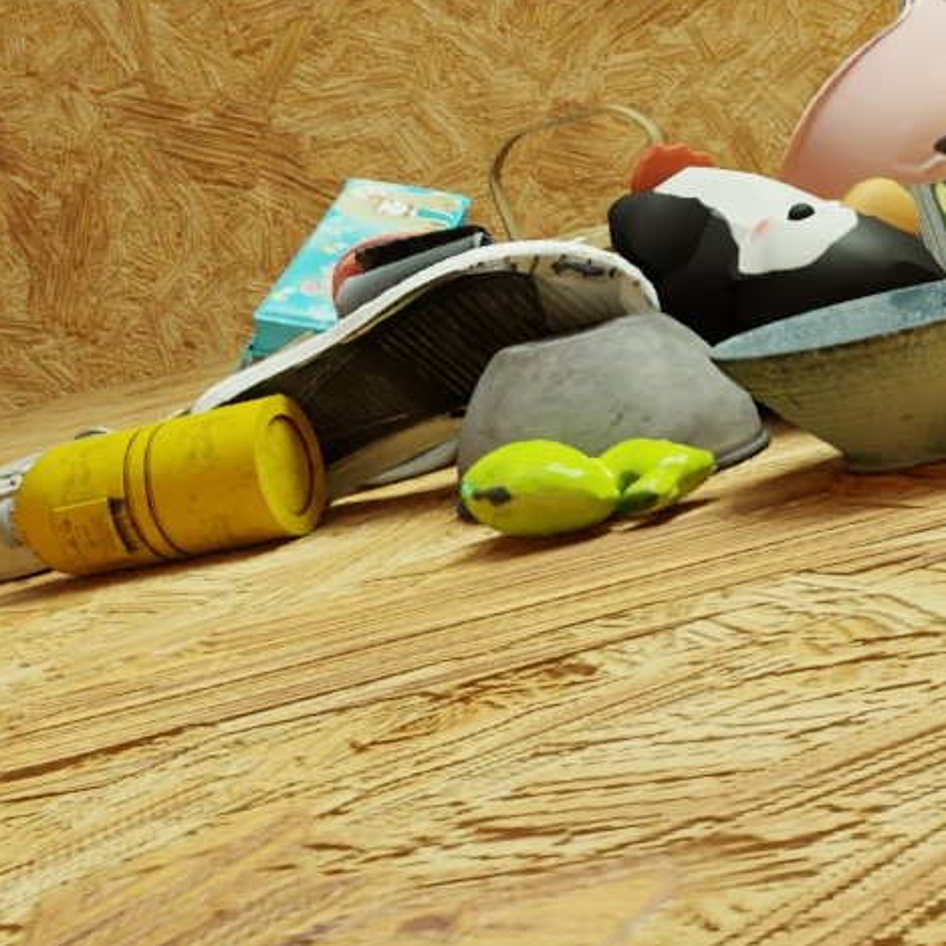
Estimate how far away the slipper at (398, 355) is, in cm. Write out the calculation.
Edges: (193, 410), (660, 308)
Physical span across the view ~ 24.0 cm
Span in the image = sqrt((660 - 193)**2 + (410 - 308)**2) = 478 px
Focal length ~ 1850 px
Distance from the camera = focal length * physical span / span in the image = 1850 * 24.0 / 478 = 92.9 cm
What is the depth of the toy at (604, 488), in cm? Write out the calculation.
Edges: (460, 480), (710, 477)
Physical span across the view ~ 9.9 cm
Span in the image = sqrt((710 - 460)**2 + (480 - 477)**2) = 250 px
Distance from the camera = focal length * physical span / span in the image = 1850 * 9.9 / 250 = 73.3 cm
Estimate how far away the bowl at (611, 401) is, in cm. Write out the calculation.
Edges: (457, 439), (768, 431)
Physical span across the view ~ 14.0 cm
Span in the image = sqrt((768 - 457)**2 + (439 - 431)**2) = 311 px
Distance from the camera = focal length * physical span / span in the image = 1850 * 14.0 / 311 = 83.3 cm
